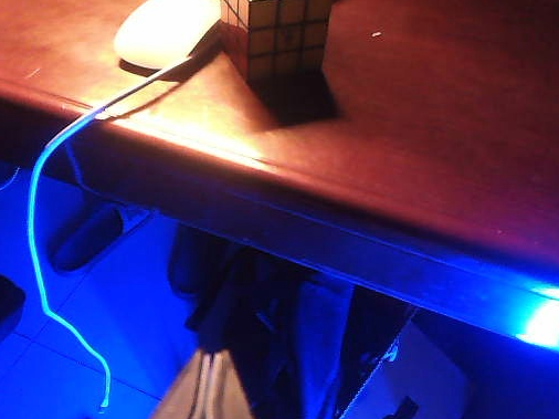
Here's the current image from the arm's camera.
[request] If the robot turned its wrist camera as little as possible so that the white mouse ended up dead centre, would it turn right or left?
[reply] Left.
[request] Which direction, left or right in the image, do you nudge the white mouse to move it farther from the cube at (275, 2)?
[reply] Left.
